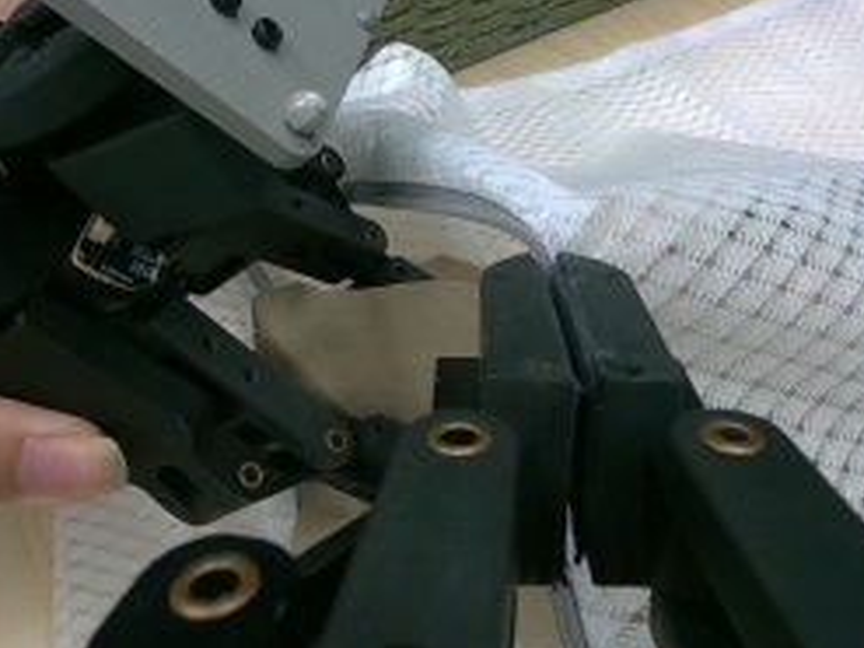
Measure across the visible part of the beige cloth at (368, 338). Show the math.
True size ≈ 2.8 cm
Edge pixels: (364, 291), (375, 410)
Apparent size = sqrt((375 - 364)^2 + (410 - 291)^2) = 120 px
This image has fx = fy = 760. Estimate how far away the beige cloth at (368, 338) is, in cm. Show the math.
Distance from the camera = focal length * true size / apparent size = 760 * 2.8 / 120 = 17.7 cm
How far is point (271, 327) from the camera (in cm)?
17.9
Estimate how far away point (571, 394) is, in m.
0.079
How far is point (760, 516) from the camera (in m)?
0.061
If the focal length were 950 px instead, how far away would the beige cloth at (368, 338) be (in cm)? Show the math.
Distance from the camera = focal length * true size / apparent size = 950 * 2.8 / 120 = 22.2 cm
